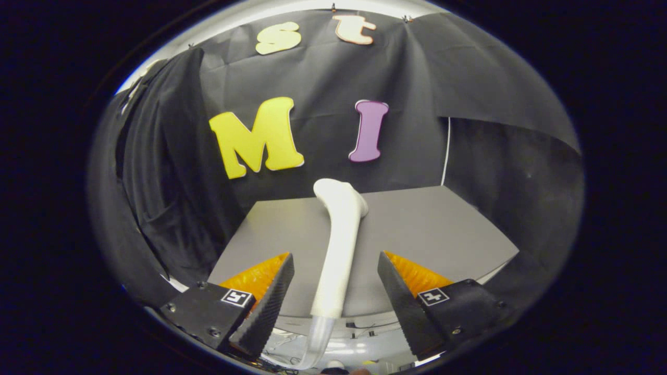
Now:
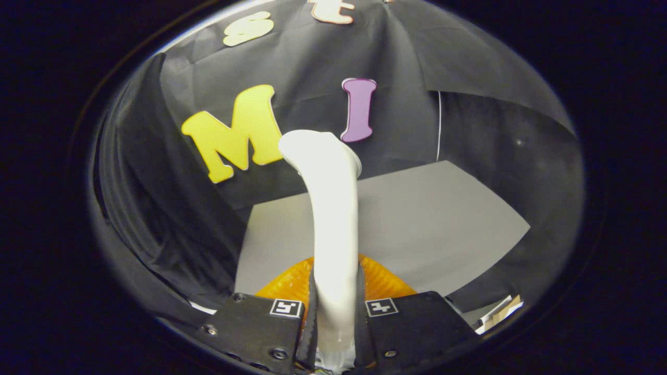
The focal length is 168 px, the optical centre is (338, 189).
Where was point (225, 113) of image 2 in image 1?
[249, 117]
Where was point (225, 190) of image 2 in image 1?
[236, 186]
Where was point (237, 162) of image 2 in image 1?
[251, 164]
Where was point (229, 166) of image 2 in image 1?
[242, 166]
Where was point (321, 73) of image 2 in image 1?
[338, 92]
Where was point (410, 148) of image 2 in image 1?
[416, 172]
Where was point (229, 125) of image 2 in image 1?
[250, 129]
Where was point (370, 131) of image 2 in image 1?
[378, 154]
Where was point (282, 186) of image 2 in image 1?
[288, 192]
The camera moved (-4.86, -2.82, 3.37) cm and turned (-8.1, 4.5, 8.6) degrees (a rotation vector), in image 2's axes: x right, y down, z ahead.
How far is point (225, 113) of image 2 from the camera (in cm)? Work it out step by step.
In image 1: (249, 117)
Lens distortion: too large to triangulate
Estimated depth ≈ 38.8 cm
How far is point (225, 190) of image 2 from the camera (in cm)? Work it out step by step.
In image 1: (236, 186)
Lens distortion: too large to triangulate
Estimated depth ≈ 53.6 cm
